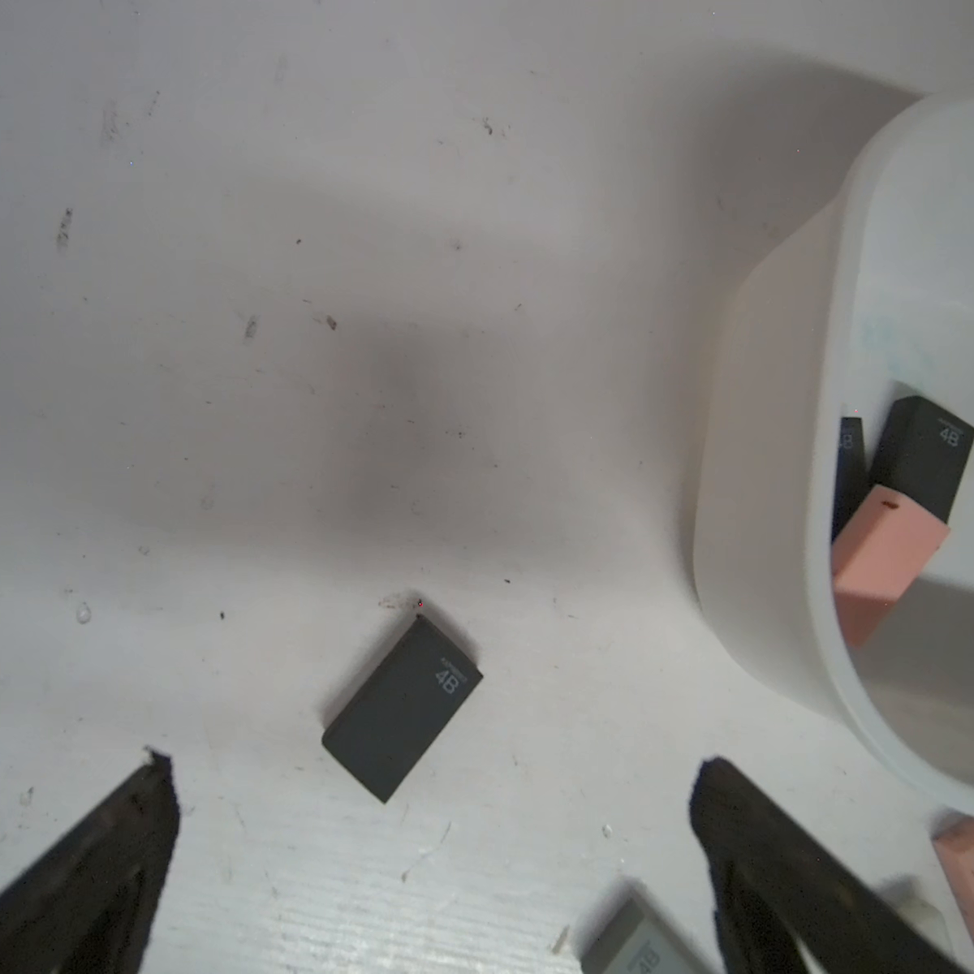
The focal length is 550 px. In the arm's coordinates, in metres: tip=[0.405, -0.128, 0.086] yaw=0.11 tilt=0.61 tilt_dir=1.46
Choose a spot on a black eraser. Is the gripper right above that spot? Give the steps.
Black eraser: at (402, 710)
Where the gripper would land: (394, 692)
Error right in the picture ≈ 0.003 m
Error up in the picture ≈ -0.004 m
Picture right, in the arm's axes = (cos(yaw), sin(yaw)) = (cos(0.11), sin(0.11)) = (0.994, 0.110)
Picture up, in the arm's axes = (-sin(yaw), cos(yaw)) = (-0.110, 0.994)
Move = error right × picture right + error up × picture up = 0.003 × (0.994, 0.110) + (-0.004) × (-0.110, 0.994) = (0.003, -0.004) m
Target = tip + move = (0.405, -0.128) + (0.003, -0.004) = (0.408, -0.132) m
Length of the move = √(0.003² + (-0.004)²) = 0.005 m
Lined up (within 0.02 m)? 0.005 < 0.02, so yes
